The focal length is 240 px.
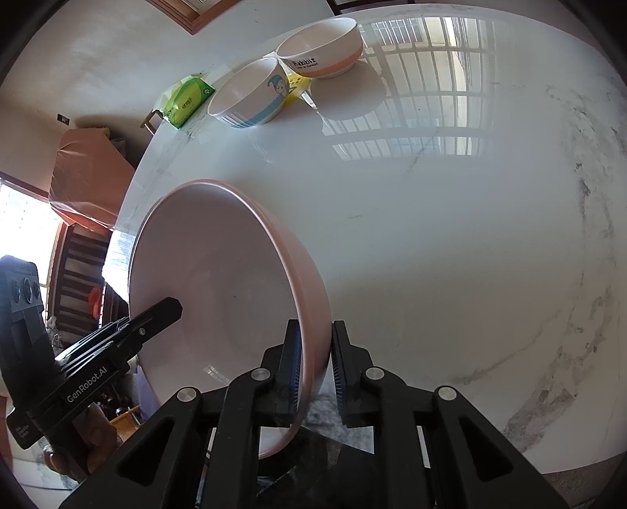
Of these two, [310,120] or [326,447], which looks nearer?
[326,447]

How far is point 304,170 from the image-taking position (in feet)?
0.71

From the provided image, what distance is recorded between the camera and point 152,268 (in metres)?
0.15

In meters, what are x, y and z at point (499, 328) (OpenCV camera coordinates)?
(0.118, 0.039, 0.115)

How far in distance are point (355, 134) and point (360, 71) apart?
0.398 feet

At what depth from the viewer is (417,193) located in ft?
0.53

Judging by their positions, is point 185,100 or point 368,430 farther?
point 185,100

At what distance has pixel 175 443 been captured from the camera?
0.04m

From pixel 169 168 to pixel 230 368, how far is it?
0.43 m

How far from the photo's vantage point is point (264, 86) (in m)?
0.20

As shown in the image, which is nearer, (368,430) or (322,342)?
(322,342)

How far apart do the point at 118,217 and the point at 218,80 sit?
481mm

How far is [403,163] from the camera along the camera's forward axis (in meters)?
0.17

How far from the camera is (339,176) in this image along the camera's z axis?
0.20 metres

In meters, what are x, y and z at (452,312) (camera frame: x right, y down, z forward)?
(0.089, 0.030, 0.133)

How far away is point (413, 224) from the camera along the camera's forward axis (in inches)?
6.23

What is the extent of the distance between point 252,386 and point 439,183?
0.17 m

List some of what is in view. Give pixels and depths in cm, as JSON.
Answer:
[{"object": "bowl", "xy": [220, 298], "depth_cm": 17.2}]
